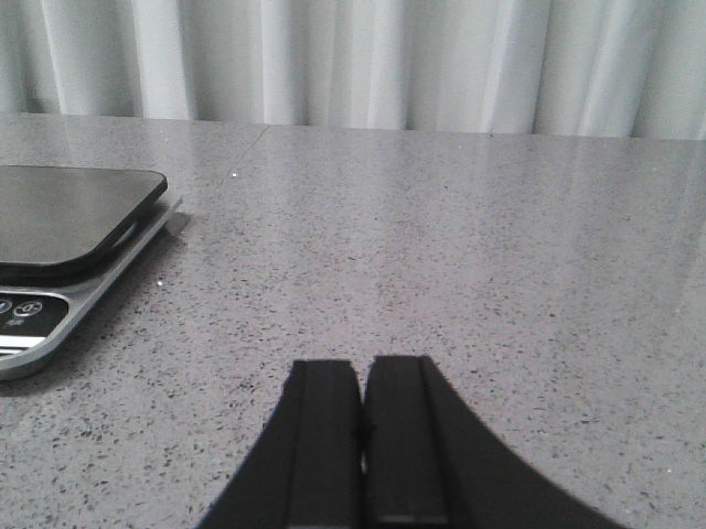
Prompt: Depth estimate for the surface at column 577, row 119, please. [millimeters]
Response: 675 millimeters.

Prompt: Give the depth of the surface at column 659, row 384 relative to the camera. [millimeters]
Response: 250 millimeters.

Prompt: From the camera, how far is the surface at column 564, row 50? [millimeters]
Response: 650 millimeters.

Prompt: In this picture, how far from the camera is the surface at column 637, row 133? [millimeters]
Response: 684 millimeters.

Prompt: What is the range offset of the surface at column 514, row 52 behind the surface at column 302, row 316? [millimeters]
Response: 344 millimeters.

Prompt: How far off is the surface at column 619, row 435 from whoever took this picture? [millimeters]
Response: 221 millimeters.

